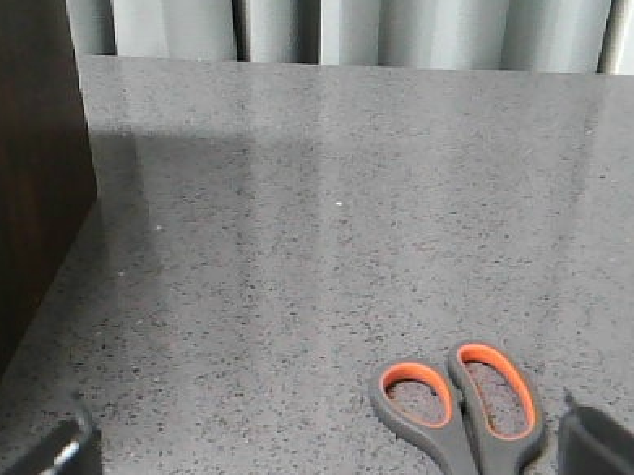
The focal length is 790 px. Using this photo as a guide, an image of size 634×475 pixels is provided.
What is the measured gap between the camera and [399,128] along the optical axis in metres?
0.62

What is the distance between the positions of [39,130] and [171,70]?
29.9 centimetres

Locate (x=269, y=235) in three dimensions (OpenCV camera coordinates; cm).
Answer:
(-2.9, -0.1, 49.4)

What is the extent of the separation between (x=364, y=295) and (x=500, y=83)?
0.33 metres

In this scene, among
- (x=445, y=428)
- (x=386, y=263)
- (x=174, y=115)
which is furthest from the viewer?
(x=174, y=115)

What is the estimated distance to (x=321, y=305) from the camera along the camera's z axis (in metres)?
0.44

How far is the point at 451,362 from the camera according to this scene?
0.39 metres

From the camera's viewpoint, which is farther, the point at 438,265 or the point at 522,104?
the point at 522,104

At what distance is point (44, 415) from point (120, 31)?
45.1 cm

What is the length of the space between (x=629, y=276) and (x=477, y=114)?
226 millimetres

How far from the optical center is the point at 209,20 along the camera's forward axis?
2.320 feet

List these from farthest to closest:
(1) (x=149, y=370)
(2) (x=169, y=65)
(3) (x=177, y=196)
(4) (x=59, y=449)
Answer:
(2) (x=169, y=65)
(3) (x=177, y=196)
(1) (x=149, y=370)
(4) (x=59, y=449)

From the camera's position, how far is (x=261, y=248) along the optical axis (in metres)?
0.48

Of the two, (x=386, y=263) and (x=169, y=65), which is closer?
(x=386, y=263)

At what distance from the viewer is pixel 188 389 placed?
1.252 feet

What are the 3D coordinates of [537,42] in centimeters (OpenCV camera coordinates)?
(20.2, -17.8, 73.0)

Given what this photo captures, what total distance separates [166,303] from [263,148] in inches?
7.46

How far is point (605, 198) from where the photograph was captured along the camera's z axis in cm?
53.7

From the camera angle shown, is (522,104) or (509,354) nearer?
(509,354)

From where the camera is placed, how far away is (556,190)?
546 mm

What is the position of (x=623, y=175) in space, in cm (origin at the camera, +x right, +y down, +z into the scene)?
(21.8, -4.4, 56.3)

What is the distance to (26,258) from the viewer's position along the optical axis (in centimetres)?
41.0

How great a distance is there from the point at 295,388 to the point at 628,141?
365mm
